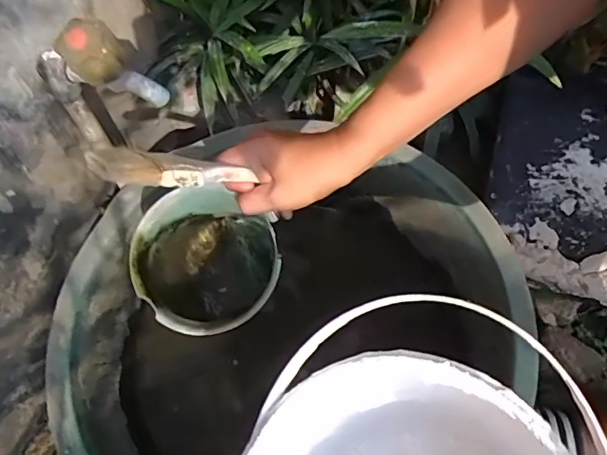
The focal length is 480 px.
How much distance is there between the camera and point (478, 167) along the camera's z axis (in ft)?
2.440

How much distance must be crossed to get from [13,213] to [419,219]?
519 millimetres

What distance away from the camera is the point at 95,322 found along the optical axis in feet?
2.033

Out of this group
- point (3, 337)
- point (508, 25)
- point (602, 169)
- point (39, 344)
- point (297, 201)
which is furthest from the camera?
point (602, 169)

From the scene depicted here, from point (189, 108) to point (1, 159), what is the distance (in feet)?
1.196

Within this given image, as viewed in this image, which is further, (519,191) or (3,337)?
(519,191)

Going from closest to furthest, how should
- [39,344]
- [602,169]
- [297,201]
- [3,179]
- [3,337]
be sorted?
[297,201]
[3,179]
[3,337]
[39,344]
[602,169]

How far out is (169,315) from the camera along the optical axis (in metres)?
0.449

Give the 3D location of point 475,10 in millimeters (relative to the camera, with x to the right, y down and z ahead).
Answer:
(122, -153, 338)

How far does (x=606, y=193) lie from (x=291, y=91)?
1.697ft

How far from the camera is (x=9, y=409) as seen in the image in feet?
1.999

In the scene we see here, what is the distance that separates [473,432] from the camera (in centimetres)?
38.3

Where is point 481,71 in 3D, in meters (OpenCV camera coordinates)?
(0.137, -0.120, 0.369)

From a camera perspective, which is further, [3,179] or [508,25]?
[3,179]

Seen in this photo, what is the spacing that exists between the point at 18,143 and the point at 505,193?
0.673 meters

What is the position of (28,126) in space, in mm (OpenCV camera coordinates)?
(-307, -113, 534)

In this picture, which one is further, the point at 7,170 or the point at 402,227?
the point at 402,227

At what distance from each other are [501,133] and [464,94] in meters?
0.401

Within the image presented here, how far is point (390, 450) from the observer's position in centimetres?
38.6

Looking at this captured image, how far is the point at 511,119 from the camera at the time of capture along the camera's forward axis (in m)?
0.743

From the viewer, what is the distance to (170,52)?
76.8 centimetres

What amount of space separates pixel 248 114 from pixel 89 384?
0.475 m

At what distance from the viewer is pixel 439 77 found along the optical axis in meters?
0.363
